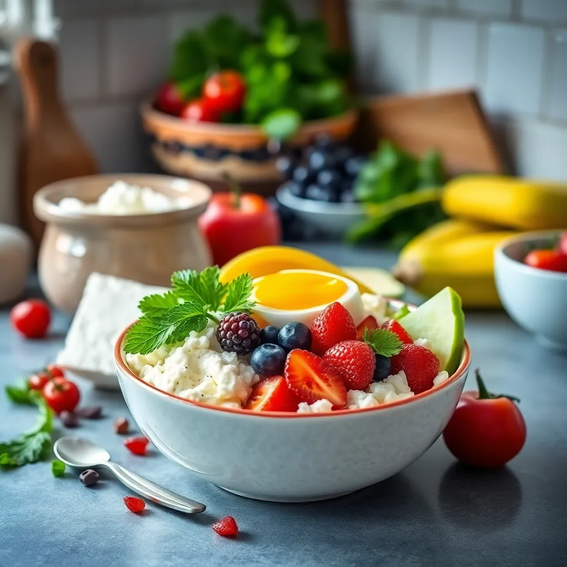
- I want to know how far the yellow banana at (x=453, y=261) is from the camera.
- Close to 94.4cm.
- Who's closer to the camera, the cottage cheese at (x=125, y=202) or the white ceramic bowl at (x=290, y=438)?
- Going with the white ceramic bowl.
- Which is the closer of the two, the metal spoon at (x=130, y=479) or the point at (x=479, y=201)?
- The metal spoon at (x=130, y=479), I think.
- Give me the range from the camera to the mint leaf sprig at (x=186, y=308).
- Somewhere near 67.9cm.
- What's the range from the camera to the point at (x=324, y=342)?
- About 67.0cm.
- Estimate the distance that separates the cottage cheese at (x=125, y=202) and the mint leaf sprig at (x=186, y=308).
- About 22.7cm.
